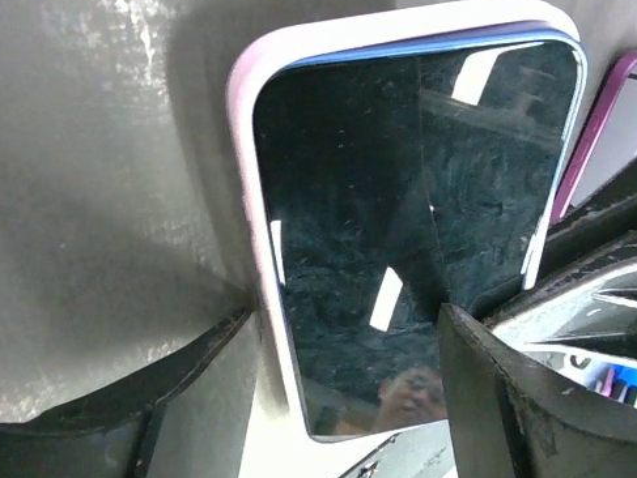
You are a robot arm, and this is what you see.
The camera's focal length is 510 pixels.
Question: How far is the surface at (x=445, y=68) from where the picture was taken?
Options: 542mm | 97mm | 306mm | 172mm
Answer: 97mm

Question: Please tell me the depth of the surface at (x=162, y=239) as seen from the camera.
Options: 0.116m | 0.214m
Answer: 0.116m

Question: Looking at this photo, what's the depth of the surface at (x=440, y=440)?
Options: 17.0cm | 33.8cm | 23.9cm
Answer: 33.8cm

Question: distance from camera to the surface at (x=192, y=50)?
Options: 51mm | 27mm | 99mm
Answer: 99mm

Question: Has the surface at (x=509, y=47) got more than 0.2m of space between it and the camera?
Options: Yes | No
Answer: No

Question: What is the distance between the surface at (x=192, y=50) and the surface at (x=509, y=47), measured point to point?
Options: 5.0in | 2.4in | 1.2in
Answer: 2.4in

